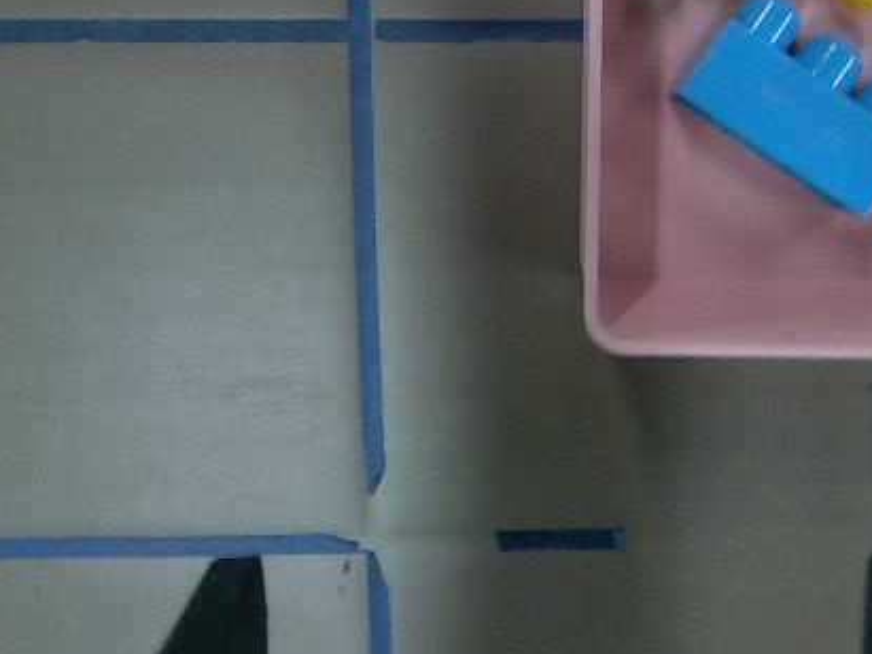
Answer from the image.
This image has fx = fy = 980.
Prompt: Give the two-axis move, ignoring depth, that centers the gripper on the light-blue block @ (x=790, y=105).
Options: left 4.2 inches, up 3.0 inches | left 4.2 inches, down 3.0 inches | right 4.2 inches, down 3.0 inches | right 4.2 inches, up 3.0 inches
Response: right 4.2 inches, up 3.0 inches

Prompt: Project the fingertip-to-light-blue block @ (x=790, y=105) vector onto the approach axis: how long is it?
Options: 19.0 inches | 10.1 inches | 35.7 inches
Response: 10.1 inches

